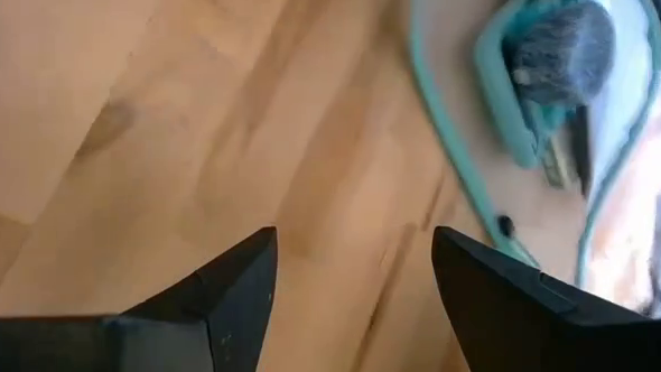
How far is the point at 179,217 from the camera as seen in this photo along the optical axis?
152 millimetres

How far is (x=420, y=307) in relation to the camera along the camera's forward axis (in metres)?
0.247

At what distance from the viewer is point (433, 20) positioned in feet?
0.765

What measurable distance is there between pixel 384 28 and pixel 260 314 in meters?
0.181

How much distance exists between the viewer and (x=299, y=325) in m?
0.191

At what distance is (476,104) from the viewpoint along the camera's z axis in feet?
0.873

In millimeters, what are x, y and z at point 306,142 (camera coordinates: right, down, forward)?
(-12, -22, 186)

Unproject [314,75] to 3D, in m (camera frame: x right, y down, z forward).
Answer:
(-0.008, -0.057, 0.186)

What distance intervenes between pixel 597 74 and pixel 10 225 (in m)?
0.347

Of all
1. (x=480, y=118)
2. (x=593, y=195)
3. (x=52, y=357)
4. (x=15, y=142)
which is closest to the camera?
(x=52, y=357)

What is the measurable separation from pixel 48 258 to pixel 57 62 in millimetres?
70

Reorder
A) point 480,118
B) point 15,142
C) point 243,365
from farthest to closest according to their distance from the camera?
point 480,118, point 15,142, point 243,365

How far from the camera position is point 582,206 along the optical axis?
384 millimetres

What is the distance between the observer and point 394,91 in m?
0.219

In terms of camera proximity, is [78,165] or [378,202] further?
[378,202]

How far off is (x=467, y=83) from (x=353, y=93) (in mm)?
105

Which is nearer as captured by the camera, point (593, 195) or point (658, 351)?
point (658, 351)

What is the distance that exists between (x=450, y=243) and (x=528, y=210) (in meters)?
0.269

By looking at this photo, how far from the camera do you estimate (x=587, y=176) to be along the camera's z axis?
1.257 ft

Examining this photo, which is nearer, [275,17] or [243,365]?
[243,365]

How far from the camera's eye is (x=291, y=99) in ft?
0.587

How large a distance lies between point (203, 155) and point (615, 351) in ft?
0.481

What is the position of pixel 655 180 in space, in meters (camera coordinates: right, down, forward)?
(0.421, -0.007, 0.472)
